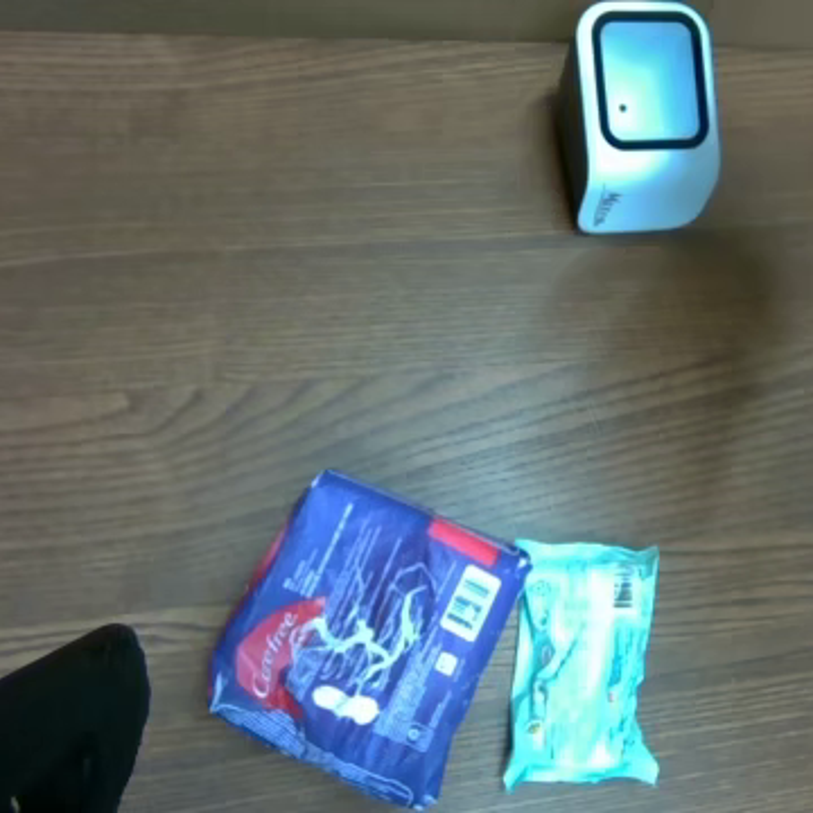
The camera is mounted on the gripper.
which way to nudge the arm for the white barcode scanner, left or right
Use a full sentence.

With respect to the fingers, the white barcode scanner is located on the right.

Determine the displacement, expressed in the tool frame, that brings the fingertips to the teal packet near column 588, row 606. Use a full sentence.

In the gripper's frame, the offset from the fingertips to the teal packet near column 588, row 606 is 38 mm right, 200 mm down and 241 mm forward.

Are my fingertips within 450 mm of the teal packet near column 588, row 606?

Yes.

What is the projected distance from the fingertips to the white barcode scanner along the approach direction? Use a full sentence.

The along-axis distance from the fingertips to the white barcode scanner works out to 421 mm.

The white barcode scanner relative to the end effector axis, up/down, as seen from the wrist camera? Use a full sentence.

The up/down move of the end effector in its own frame that lines it up with the white barcode scanner is 55 mm up.

